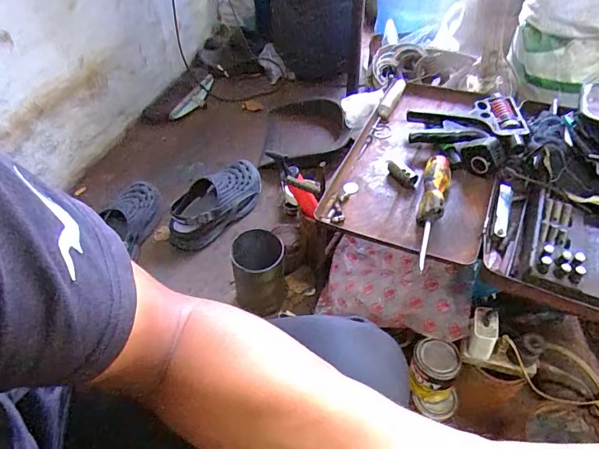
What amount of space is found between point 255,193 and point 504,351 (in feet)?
2.173

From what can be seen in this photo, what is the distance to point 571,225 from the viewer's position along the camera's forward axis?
18.93 inches

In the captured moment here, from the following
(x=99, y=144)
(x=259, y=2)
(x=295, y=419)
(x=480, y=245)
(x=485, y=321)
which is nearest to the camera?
(x=295, y=419)

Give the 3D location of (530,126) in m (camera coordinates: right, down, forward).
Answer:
(0.326, -0.137, 0.586)

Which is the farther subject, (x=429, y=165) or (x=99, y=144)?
(x=99, y=144)

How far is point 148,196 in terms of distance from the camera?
3.247 feet

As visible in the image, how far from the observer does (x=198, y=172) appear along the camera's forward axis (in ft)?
3.845

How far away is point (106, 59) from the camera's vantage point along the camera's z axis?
1.141m

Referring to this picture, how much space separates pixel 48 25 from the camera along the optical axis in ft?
3.188

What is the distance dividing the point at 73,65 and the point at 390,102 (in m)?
0.821

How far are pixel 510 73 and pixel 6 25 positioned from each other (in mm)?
965

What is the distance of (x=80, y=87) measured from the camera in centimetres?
108.3

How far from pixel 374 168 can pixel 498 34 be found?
0.292 m

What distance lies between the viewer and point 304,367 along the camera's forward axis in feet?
0.882

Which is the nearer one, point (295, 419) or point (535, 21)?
point (295, 419)

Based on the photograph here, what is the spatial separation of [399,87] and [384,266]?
1.007ft

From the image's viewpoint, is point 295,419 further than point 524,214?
No

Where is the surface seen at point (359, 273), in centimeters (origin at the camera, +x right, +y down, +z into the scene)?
(10.3, 8.3, 71.3)

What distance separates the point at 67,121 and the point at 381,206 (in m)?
0.881

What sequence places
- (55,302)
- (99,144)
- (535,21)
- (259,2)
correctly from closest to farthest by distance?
1. (55,302)
2. (535,21)
3. (99,144)
4. (259,2)

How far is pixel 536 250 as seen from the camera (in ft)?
1.477

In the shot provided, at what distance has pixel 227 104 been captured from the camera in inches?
56.18

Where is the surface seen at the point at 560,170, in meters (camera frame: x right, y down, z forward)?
(0.320, -0.067, 0.509)
